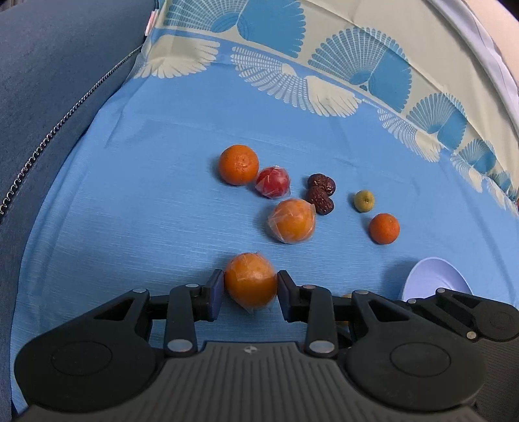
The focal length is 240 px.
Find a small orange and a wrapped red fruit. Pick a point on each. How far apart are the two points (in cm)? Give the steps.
Small orange: pixel (384, 228), depth: about 23.7 cm
Wrapped red fruit: pixel (273, 182), depth: about 21.8 cm
Gap across the image: about 13.4 cm
Depth gap = 23.7 - 21.8 = 1.9 cm
Distance = sqrt(gap across the image^2 + depth gap^2) = sqrt(13.4^2 + 1.9^2) = 13.5 cm
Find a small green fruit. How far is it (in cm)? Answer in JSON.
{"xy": [364, 201], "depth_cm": 26.3}
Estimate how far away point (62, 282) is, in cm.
13.2
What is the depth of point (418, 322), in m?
0.06
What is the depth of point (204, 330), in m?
0.15
